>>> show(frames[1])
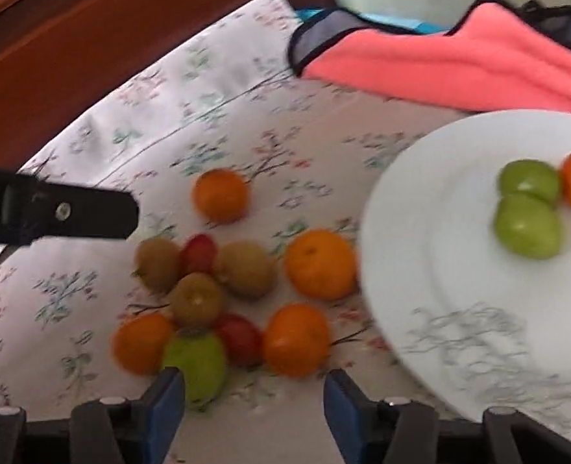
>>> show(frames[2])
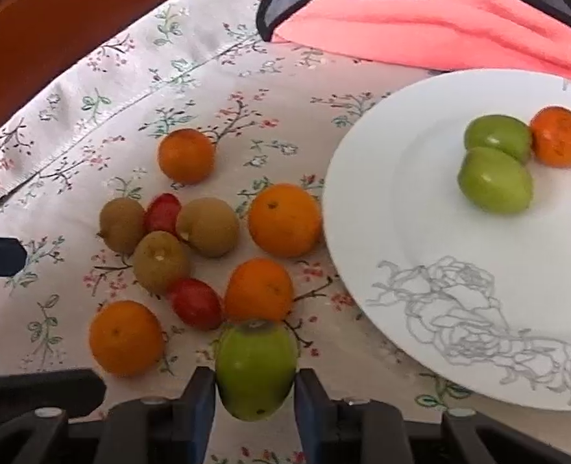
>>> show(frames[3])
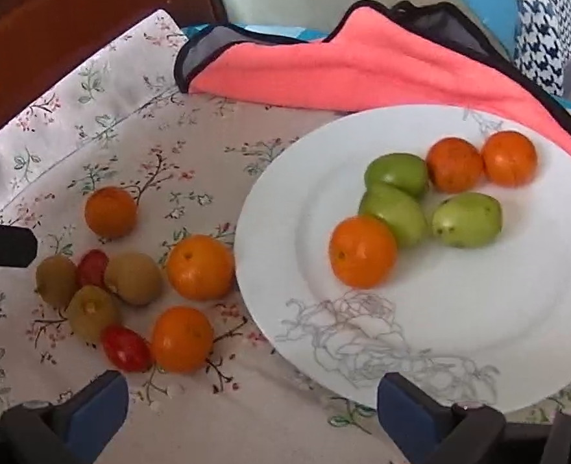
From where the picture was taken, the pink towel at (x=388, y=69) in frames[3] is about 318 mm away.
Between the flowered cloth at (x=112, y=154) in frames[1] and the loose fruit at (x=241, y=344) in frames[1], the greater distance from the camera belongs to the flowered cloth.
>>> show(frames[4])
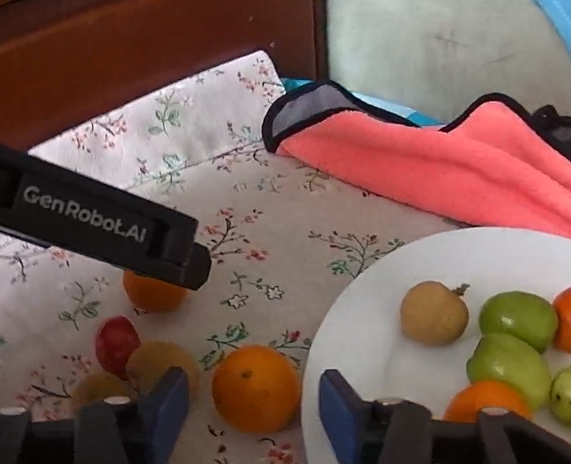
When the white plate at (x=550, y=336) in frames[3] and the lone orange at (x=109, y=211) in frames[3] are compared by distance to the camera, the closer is the white plate.
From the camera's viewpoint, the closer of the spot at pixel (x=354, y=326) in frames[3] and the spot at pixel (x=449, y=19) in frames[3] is the spot at pixel (x=354, y=326) in frames[3].
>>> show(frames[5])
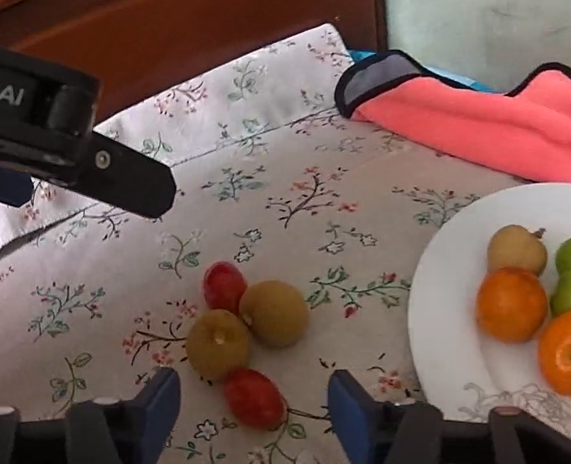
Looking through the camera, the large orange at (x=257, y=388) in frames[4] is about 163 mm away.
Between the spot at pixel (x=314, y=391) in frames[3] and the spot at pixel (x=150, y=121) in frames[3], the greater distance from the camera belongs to the spot at pixel (x=150, y=121) in frames[3].
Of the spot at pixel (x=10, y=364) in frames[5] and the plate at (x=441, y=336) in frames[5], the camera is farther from the spot at pixel (x=10, y=364) in frames[5].
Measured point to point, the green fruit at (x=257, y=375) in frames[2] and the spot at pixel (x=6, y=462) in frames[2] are 75 mm apart.
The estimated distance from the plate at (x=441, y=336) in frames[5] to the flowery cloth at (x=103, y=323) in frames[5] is 161 mm.
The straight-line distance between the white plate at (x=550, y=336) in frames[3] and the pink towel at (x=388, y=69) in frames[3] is 209 mm.
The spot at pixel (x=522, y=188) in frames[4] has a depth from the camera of 258 mm.
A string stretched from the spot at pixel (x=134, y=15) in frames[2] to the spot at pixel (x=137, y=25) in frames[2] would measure 21 mm.
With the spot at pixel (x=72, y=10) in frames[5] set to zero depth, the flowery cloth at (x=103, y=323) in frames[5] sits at -61 mm.
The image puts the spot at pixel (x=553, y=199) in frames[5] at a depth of 242 mm.
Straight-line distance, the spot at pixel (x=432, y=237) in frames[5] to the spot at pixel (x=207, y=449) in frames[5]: 156 mm.
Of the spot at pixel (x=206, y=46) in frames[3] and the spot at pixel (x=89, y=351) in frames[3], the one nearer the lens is the spot at pixel (x=89, y=351) in frames[3].
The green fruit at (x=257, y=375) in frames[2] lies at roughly 132 mm from the camera.
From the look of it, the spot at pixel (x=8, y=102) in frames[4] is 293 mm from the camera.
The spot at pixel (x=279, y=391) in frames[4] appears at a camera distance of 164 mm.
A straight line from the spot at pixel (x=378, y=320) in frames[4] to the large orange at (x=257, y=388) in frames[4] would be 68 mm long.
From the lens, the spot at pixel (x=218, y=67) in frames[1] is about 386 mm away.
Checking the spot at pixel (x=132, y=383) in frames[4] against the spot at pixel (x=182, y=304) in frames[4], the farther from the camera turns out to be the spot at pixel (x=182, y=304) in frames[4].
